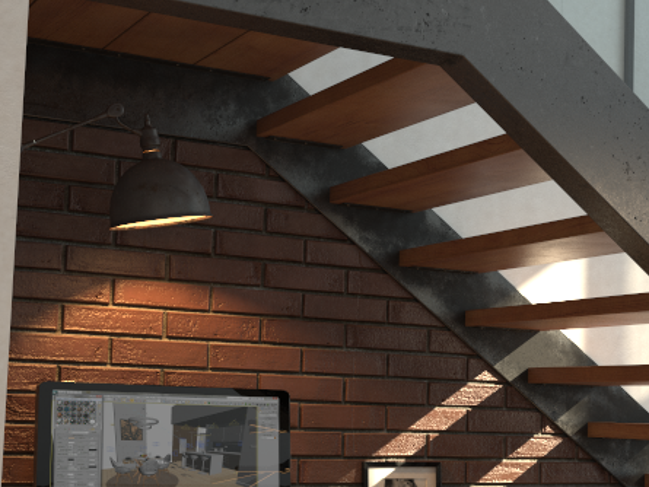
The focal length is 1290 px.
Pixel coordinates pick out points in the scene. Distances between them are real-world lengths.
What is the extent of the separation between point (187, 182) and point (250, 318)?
63 cm

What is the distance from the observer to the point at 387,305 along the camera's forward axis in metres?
4.06

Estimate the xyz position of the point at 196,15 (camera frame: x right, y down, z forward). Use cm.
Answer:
(-25, -45, 262)

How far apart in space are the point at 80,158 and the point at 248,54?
0.55m

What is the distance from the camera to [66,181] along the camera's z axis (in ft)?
12.0

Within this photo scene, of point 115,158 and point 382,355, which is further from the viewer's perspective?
point 382,355

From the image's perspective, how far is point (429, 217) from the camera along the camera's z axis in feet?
13.6

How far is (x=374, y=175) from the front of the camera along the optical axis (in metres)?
3.73

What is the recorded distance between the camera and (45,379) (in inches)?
140

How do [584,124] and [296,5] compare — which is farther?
[584,124]

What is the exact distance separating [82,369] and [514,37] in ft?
5.04

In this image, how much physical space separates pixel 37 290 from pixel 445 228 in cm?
132

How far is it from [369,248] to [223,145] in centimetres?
56

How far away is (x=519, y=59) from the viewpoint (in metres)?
2.89

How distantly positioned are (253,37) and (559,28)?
91cm

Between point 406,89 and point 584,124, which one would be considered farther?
point 406,89

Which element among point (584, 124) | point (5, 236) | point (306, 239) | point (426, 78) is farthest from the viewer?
point (306, 239)

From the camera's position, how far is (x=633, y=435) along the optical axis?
13.5ft

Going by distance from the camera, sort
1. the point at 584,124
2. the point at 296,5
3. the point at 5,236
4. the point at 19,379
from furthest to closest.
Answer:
1. the point at 19,379
2. the point at 584,124
3. the point at 296,5
4. the point at 5,236

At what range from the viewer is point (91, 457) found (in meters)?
3.42

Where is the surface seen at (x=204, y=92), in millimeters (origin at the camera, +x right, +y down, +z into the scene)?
(-347, -440, 3836)

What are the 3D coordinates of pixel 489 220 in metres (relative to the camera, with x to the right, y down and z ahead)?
(0.54, -0.07, 4.25)

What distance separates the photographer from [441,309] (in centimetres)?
412
